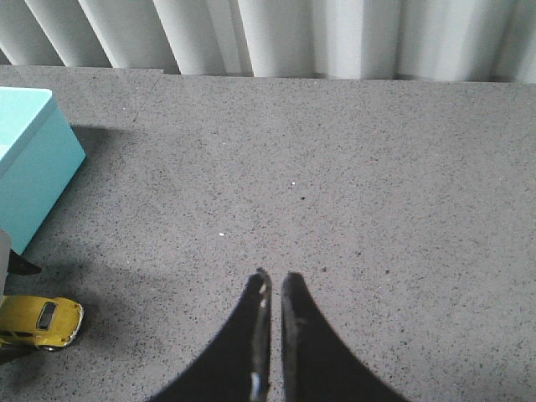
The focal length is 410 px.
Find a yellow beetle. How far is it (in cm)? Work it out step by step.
Position in the image: (43, 322)
Opposite edges: (39, 349), (42, 297)
Apparent size = sqrt((42 - 39)^2 + (349 - 297)^2) = 52 px
Physical size: about 4.6 cm
Distance from the camera = focal length * physical size / apparent size = 410 * 4.6 / 52 = 36.3 cm
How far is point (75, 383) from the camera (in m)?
0.372
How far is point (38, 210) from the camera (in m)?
0.480
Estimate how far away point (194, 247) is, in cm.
44.4
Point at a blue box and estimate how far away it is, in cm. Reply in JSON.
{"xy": [42, 152], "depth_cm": 47.2}
